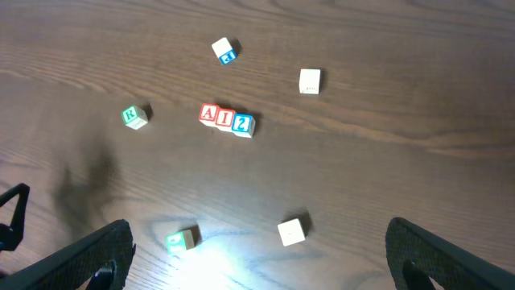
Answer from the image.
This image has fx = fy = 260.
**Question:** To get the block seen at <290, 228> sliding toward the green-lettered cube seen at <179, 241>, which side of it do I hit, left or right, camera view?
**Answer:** right

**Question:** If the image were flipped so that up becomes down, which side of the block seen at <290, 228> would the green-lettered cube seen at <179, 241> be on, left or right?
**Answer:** left

